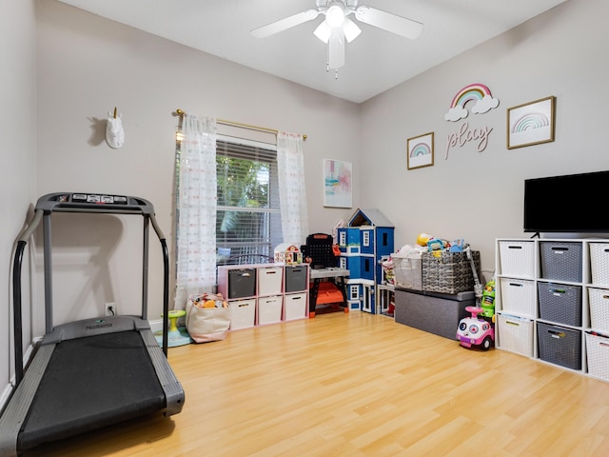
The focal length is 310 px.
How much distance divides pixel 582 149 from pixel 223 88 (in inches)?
131

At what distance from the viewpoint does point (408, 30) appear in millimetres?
2223

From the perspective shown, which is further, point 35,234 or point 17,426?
point 35,234

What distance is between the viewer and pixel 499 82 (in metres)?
2.95

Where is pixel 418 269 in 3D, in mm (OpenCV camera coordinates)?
(1151, 419, 3143)

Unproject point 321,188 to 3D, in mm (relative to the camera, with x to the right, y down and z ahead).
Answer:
(222, -526, 4133)

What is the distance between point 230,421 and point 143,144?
2501 millimetres

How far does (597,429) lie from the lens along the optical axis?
151 cm

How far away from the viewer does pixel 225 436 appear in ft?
4.81

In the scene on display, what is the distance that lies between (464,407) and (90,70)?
12.2ft

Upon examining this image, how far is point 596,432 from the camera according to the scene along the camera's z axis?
4.89ft

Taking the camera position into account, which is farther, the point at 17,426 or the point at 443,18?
the point at 443,18

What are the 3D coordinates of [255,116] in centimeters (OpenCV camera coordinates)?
(-57, -129, 358)

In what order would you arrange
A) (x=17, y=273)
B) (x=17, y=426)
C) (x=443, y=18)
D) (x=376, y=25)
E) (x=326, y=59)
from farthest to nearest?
(x=326, y=59), (x=443, y=18), (x=376, y=25), (x=17, y=273), (x=17, y=426)

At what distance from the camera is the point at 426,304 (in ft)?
10.0

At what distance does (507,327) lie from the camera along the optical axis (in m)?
2.54

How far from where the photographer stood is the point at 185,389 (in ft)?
6.28

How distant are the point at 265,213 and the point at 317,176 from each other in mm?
903

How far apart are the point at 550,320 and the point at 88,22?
14.6 ft

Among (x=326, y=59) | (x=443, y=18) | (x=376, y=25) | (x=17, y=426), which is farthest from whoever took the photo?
(x=326, y=59)

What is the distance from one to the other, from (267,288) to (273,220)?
0.88m

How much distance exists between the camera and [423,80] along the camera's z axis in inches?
143
